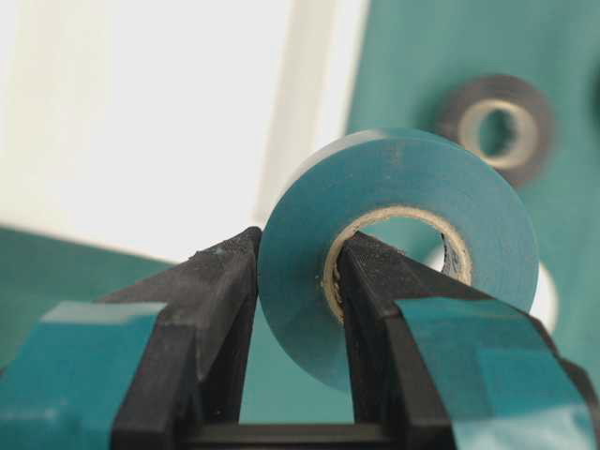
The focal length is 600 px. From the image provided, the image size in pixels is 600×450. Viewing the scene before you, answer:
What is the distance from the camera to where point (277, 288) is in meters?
0.14

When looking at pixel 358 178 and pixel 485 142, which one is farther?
pixel 485 142

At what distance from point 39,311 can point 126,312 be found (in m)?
0.32

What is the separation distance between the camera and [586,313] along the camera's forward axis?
1.217ft

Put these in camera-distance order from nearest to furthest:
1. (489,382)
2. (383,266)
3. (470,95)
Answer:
1. (489,382)
2. (383,266)
3. (470,95)

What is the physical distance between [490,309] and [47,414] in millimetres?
63

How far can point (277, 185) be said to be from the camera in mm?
361

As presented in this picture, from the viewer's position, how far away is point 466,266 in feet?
0.45

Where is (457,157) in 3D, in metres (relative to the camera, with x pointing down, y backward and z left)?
(-0.014, -0.128, -0.035)

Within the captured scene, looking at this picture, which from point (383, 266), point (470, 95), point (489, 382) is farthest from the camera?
point (470, 95)

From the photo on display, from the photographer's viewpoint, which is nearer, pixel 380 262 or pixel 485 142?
pixel 380 262

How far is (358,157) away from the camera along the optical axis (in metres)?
0.13

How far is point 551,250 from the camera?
1.199ft

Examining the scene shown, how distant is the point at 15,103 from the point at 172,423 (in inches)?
13.19

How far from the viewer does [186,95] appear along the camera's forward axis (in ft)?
1.16

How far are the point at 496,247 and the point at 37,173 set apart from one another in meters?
0.30

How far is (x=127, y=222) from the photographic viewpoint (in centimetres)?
36.4

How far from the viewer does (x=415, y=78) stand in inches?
13.87

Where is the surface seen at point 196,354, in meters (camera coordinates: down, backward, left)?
(0.019, -0.084, 0.014)

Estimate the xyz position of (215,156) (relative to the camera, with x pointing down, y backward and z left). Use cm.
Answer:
(-3.9, -35.8, 4.6)

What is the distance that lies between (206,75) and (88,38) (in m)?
0.07

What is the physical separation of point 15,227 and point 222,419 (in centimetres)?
29.2
